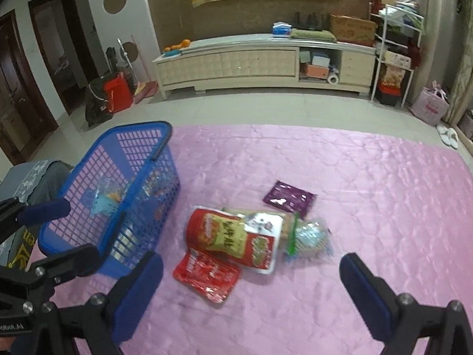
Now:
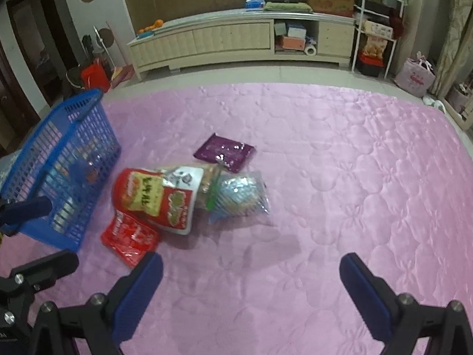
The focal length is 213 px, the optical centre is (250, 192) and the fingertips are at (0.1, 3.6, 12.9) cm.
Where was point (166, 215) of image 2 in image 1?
[250, 257]
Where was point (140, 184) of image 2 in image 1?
[220, 227]
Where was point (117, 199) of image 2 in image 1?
[193, 239]
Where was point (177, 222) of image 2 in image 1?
[261, 263]
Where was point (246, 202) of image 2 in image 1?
[317, 247]
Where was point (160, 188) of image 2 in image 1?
[243, 233]
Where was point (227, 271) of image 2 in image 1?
[302, 303]
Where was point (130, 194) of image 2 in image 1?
[208, 235]
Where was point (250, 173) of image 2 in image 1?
[315, 220]
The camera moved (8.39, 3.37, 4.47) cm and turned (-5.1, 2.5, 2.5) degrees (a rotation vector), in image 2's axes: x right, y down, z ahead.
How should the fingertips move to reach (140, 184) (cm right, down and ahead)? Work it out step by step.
Same point in image 1: (220, 227)
Lens distortion: too large to triangulate
Depth by eye ≈ 23.5 cm
Right of the camera ≈ -13.4 cm
Down from the camera ≈ -1.0 cm
Offset = (right, down, depth) - fingertips = (-13.4, -1.0, 23.5) - (0.1, 3.6, 12.9) = (-13.5, -4.6, 10.6) cm
Would the fingertips close on that exact spot? no
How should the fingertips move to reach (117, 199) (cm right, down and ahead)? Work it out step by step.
Same point in image 1: (193, 239)
Lens distortion: too large to triangulate
Depth by eye ≈ 24.0 cm
Right of the camera ≈ -17.4 cm
Down from the camera ≈ 0.9 cm
Offset = (right, down, depth) - fingertips = (-17.4, 0.9, 24.0) - (0.1, 3.6, 12.9) = (-17.5, -2.7, 11.1) cm
Would the fingertips close on that exact spot? no
